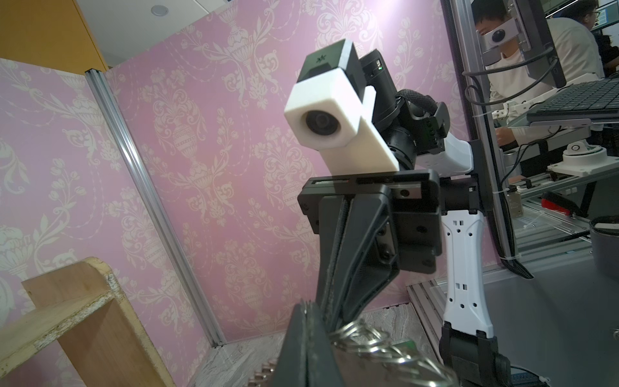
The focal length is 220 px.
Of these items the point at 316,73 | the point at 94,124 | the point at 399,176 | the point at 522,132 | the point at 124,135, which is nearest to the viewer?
the point at 316,73

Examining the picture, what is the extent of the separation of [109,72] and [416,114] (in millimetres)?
899

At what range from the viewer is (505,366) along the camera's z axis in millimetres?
318

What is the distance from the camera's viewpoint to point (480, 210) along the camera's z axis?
1.279 ft

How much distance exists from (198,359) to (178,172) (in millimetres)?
611

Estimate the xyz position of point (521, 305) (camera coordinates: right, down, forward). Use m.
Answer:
(0.515, 0.260, 0.519)

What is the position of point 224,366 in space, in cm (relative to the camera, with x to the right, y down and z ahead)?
(-25.9, 52.4, 68.6)

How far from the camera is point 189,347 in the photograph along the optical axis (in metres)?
0.737

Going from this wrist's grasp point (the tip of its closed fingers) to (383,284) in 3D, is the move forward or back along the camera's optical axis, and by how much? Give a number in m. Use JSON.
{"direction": "forward", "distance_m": 0.055}

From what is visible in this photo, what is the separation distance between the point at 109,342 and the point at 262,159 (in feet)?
1.624

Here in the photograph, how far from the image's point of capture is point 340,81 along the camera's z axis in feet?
0.343

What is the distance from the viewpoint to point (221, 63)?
0.632 meters

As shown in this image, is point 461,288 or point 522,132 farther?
point 522,132

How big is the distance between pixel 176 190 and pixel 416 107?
759 mm

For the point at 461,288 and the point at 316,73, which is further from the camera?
the point at 461,288

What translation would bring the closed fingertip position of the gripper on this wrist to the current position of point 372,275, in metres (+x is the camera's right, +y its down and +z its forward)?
(0.047, 0.005, 0.058)

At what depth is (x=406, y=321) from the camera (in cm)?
59.6

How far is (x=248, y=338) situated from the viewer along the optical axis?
77.5 cm

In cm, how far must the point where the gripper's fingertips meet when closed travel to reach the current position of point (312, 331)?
2.0

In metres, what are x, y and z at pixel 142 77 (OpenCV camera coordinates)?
(-0.507, -0.323, 0.670)

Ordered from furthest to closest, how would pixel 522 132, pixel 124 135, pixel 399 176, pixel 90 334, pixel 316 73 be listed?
pixel 124 135 > pixel 522 132 > pixel 90 334 > pixel 399 176 > pixel 316 73

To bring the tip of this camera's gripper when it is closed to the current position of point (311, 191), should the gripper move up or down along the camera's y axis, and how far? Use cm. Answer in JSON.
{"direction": "up", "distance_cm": 5.0}

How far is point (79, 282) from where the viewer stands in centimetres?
34.1

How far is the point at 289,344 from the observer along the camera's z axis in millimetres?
70

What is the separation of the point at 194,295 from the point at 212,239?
8.25 inches

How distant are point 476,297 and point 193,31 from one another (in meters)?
0.890

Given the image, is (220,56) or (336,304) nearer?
(336,304)
